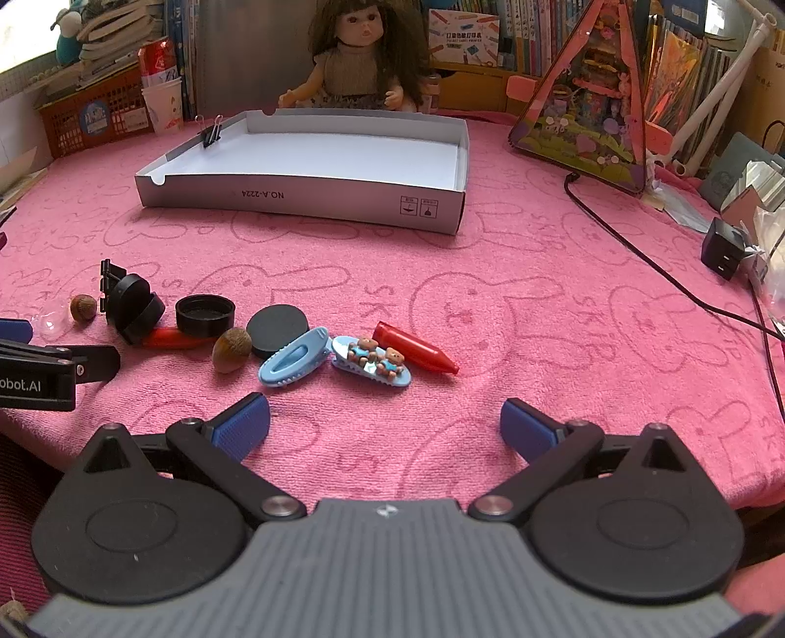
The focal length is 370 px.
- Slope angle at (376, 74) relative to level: 76 degrees
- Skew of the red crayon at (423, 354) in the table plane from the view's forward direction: 63 degrees
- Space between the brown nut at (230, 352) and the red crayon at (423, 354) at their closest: 6 centimeters
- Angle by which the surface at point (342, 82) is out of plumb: 3 degrees
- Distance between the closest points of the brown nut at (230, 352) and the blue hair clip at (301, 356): 1 centimeter
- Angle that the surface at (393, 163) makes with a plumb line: 90 degrees
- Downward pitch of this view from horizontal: 46 degrees
